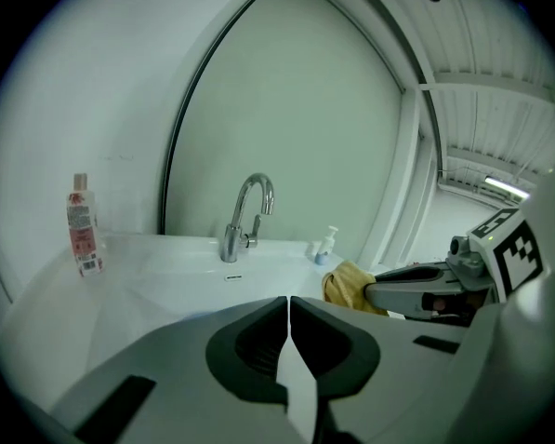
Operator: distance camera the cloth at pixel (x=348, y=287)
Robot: 0.145m
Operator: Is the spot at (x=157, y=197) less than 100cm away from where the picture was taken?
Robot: yep
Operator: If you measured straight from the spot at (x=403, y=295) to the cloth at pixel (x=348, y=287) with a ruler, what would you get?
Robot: 0.063m
